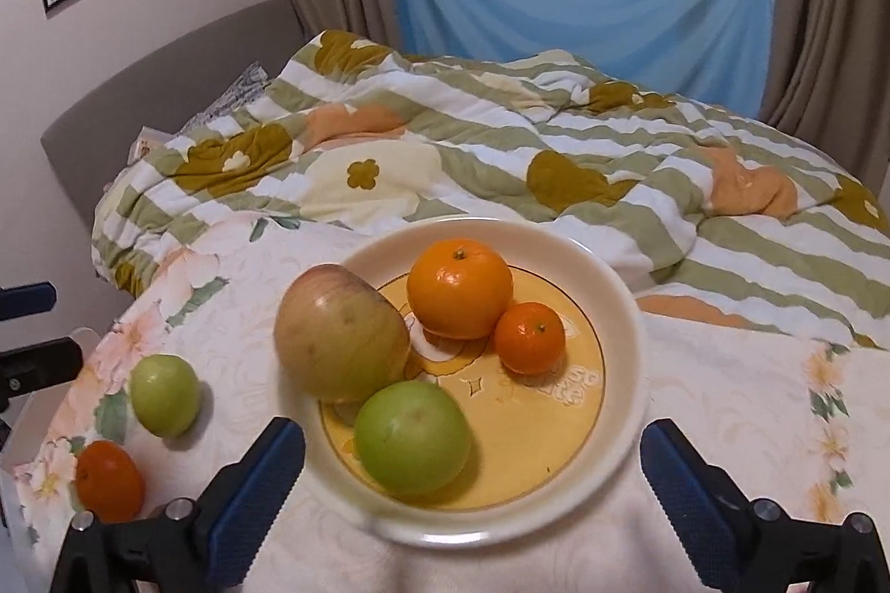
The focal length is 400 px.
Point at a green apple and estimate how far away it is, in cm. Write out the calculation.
Pixel: (412, 434)
Edge pixels: (384, 388), (440, 488)
Size in pixels = √((440 − 384)² + (488 − 388)²) = 115 px
Physical size ≈ 4.9 cm
Distance from the camera = focal length × physical size ÷ size in pixels = 400 × 4.9 ÷ 115 = 17.0 cm
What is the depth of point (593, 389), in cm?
20.5
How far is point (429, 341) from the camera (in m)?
0.24
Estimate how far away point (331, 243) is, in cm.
32.4
